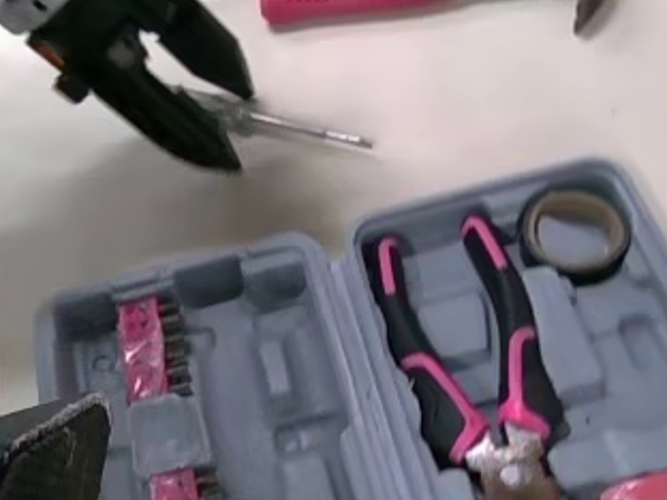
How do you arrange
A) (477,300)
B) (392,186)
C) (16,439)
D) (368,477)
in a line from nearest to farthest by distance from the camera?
1. (16,439)
2. (368,477)
3. (477,300)
4. (392,186)

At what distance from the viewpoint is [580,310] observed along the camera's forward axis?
1.056 ft

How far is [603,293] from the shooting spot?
0.325 metres

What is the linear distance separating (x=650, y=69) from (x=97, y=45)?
0.251 m

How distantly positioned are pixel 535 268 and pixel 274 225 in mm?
115

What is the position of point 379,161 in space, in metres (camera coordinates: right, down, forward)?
(0.020, -0.040, 0.390)

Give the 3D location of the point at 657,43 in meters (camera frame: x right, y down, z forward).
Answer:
(0.155, -0.098, 0.416)

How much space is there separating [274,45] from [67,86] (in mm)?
126

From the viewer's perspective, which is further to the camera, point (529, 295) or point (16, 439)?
point (529, 295)

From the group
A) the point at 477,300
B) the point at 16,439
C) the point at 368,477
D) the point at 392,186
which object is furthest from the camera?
the point at 392,186

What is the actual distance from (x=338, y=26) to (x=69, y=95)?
6.01 inches

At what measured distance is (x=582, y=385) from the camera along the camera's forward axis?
0.973 feet

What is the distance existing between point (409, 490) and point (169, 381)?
10.5 cm

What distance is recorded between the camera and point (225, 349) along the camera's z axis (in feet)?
1.093

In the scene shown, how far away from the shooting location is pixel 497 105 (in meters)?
0.403

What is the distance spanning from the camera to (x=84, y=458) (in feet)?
0.301

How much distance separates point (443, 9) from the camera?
1.465ft

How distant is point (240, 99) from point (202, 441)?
18.7 cm

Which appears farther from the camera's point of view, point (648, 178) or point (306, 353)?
point (648, 178)

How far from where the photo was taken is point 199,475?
297mm

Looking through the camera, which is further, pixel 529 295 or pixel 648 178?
pixel 648 178

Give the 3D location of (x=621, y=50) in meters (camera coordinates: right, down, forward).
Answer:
(0.138, -0.095, 0.416)

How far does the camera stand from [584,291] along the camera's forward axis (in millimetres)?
328
